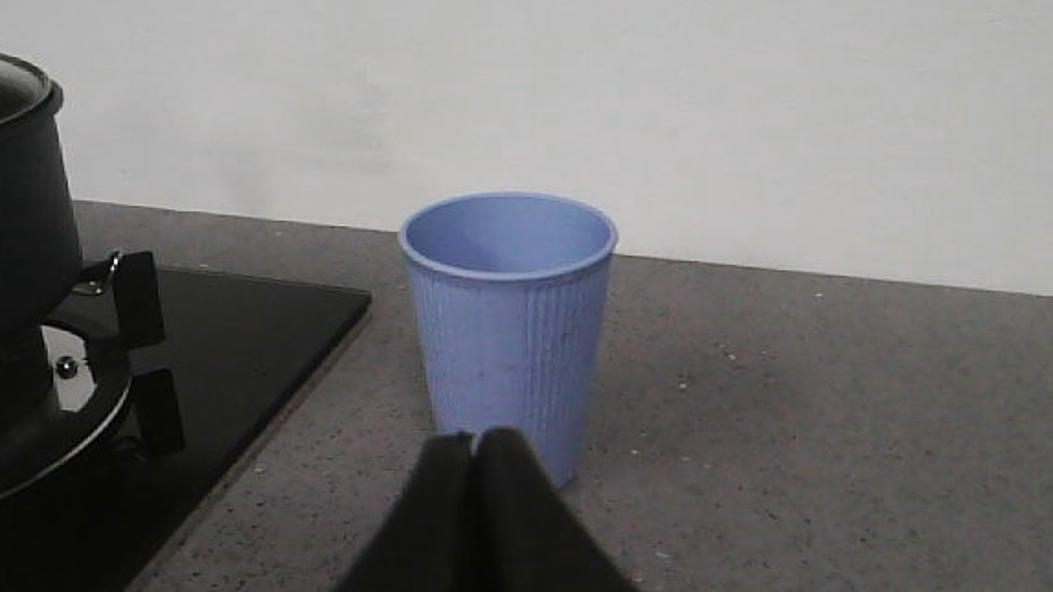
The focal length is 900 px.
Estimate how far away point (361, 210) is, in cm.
61.2
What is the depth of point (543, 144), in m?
0.56
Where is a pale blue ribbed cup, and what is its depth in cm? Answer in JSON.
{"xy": [548, 247], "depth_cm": 37.2}
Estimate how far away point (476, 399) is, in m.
0.34
